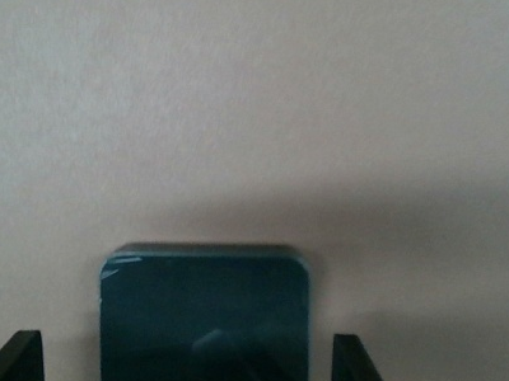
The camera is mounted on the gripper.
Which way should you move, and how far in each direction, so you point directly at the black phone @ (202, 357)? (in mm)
right by 3mm, then down by 6mm

